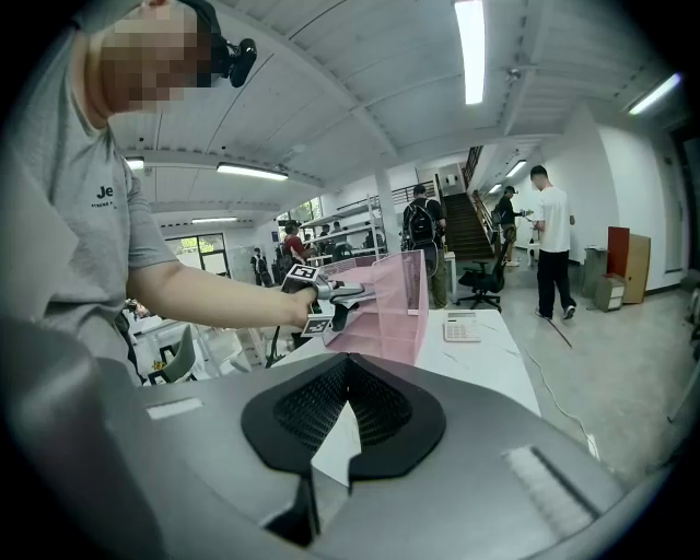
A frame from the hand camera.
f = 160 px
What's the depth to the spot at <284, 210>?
15.3 ft
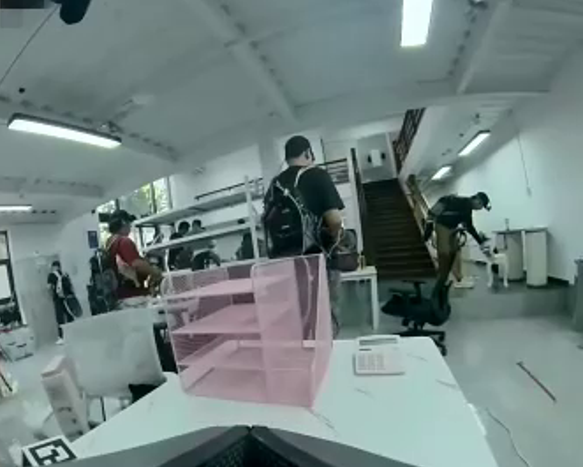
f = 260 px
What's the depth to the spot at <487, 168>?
14.6 ft
